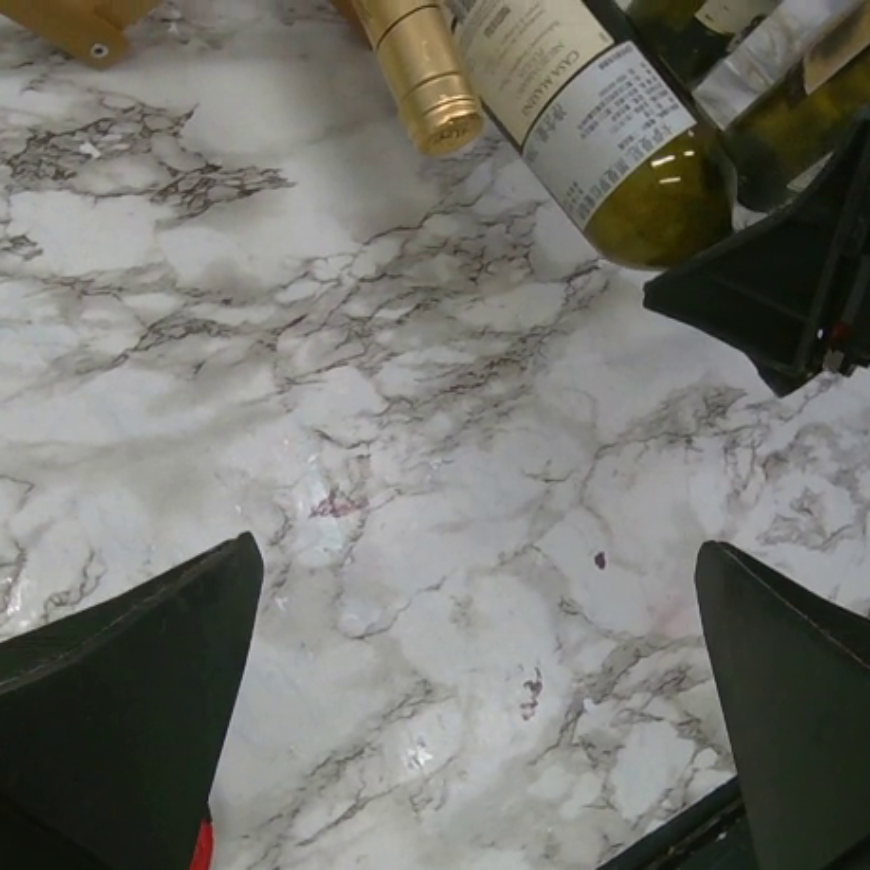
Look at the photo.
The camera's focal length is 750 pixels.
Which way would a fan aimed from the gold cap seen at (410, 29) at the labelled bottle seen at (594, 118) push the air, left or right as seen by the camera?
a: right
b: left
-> a
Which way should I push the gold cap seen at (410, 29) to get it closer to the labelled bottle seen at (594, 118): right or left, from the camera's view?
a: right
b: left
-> a
